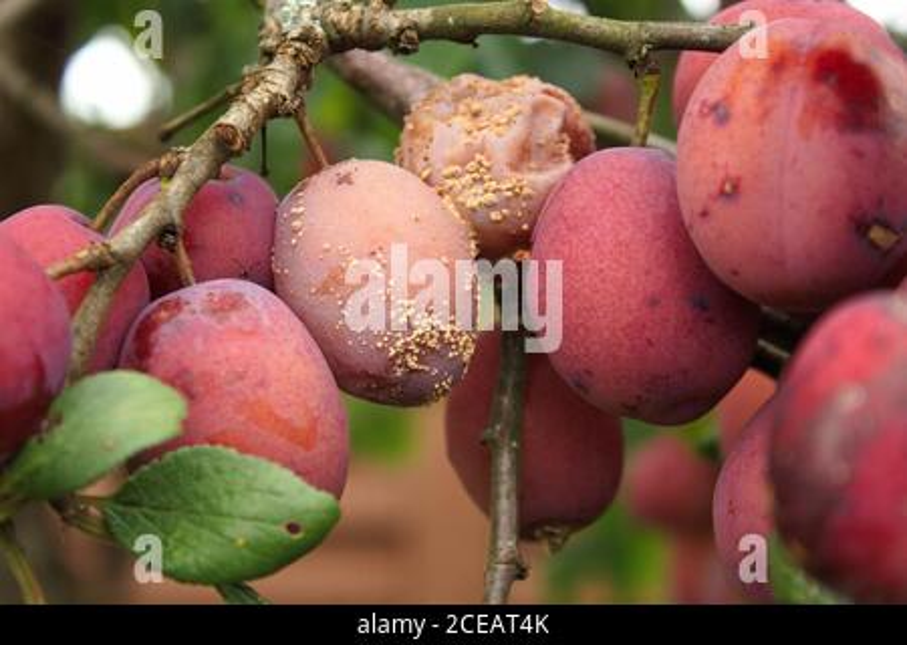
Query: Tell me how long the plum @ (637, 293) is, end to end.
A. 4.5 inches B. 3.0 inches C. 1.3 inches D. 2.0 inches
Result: D
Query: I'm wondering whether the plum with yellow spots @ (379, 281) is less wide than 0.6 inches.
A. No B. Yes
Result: A
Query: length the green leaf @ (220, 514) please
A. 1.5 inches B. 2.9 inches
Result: A
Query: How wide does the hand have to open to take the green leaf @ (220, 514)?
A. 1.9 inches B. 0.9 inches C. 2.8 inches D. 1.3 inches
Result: B
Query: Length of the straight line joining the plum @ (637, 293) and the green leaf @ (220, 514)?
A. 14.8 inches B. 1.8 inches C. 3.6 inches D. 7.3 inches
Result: C
